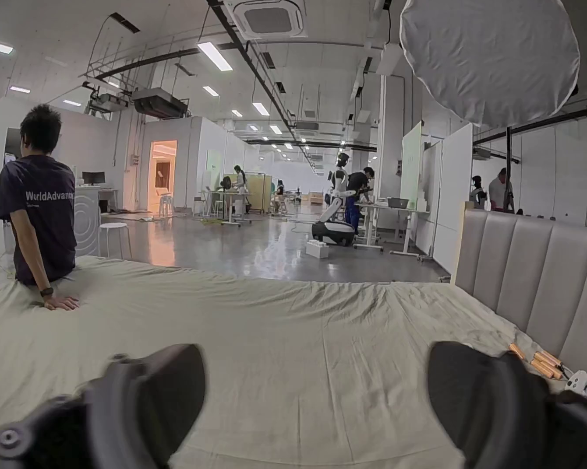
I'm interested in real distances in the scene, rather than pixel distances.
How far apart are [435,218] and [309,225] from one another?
3.311 m

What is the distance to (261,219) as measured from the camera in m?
6.651

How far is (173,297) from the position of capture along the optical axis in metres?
0.765

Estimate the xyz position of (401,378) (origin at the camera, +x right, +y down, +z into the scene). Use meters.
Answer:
(0.219, 0.302, 0.426)

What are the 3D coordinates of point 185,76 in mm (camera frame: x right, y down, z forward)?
(-3350, -4700, 6077)

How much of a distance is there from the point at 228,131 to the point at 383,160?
4859 millimetres

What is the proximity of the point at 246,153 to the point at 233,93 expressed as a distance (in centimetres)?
200.9

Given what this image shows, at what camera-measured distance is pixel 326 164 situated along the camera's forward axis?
693.2 cm

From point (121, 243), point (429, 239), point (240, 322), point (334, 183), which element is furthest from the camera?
point (334, 183)

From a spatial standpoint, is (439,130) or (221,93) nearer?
(439,130)

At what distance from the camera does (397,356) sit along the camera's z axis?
0.504 metres

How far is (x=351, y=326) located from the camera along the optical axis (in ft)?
2.149

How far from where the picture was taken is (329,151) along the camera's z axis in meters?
6.917

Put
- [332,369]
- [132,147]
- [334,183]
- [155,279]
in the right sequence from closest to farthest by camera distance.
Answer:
[332,369]
[155,279]
[334,183]
[132,147]

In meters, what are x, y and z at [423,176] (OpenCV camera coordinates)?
(2.185, -0.987, 3.751)

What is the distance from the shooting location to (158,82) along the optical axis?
5799 mm

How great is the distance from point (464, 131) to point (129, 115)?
837.6cm

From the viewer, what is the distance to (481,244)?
768mm

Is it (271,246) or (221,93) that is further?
(221,93)

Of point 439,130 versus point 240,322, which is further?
point 439,130

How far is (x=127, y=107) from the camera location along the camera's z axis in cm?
597.5

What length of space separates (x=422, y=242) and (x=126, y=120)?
8490 mm

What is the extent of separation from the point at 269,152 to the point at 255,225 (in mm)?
2681
